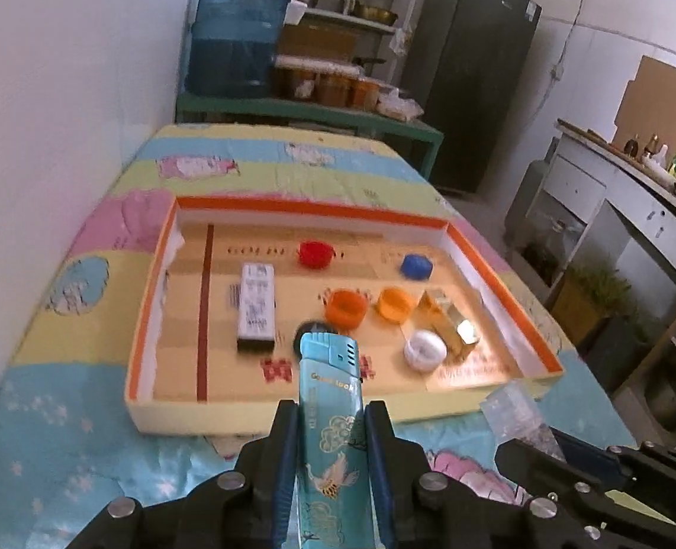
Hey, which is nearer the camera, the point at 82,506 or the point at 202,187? the point at 82,506
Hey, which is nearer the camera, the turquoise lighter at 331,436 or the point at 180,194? the turquoise lighter at 331,436
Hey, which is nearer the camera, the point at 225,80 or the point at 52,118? the point at 52,118
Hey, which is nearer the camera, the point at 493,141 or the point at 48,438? the point at 48,438
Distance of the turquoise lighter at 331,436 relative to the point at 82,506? 5 inches
